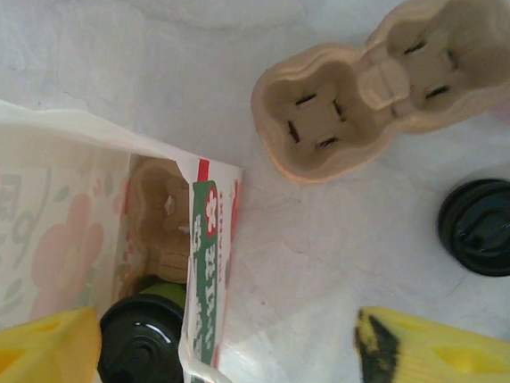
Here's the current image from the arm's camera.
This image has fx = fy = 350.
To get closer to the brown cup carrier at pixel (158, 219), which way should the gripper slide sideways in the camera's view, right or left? left
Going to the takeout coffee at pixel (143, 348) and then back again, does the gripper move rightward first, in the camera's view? no
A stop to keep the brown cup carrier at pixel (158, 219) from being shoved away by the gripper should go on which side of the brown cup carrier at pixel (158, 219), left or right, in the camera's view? left
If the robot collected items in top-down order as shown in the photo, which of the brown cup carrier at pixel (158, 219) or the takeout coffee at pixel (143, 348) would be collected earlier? the brown cup carrier
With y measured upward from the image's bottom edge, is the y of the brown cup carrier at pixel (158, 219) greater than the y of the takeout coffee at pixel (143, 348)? yes
